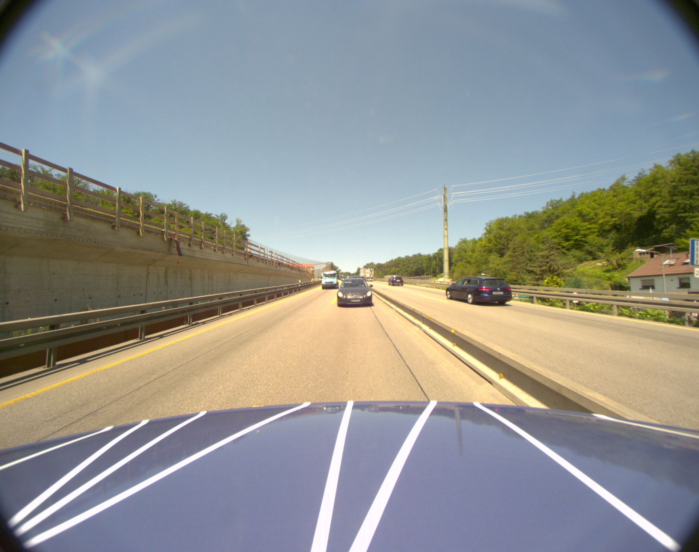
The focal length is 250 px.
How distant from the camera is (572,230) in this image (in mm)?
70810

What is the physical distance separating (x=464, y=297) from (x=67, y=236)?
16.7 meters

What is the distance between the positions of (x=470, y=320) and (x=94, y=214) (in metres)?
14.0

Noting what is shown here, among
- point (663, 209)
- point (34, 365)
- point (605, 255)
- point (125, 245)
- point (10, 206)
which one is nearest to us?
point (34, 365)

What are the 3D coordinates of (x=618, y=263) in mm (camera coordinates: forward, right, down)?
(53884, 58797, -3392)

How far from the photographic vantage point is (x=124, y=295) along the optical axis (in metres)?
11.1

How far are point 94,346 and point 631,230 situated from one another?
92483 mm

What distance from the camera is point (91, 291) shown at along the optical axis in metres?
9.68

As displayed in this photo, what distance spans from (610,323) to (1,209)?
18118 millimetres

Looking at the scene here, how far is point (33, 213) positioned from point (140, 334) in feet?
16.1

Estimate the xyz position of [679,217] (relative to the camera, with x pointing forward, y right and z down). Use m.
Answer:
(42.08, 56.32, -10.52)

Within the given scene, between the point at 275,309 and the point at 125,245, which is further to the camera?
the point at 275,309

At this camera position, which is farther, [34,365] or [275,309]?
[275,309]

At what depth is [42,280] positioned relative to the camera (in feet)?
26.6

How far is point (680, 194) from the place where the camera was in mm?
40852

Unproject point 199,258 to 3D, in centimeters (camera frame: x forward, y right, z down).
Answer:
(1502, -923, -125)

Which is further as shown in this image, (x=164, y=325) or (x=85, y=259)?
(x=85, y=259)

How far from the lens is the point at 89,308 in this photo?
31.5ft

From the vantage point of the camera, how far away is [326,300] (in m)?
17.0

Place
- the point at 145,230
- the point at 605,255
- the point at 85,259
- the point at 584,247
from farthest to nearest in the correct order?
the point at 584,247 → the point at 605,255 → the point at 145,230 → the point at 85,259

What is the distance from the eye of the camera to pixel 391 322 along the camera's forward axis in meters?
8.64

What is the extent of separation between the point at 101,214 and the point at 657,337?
1758 centimetres

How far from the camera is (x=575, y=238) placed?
6882 centimetres
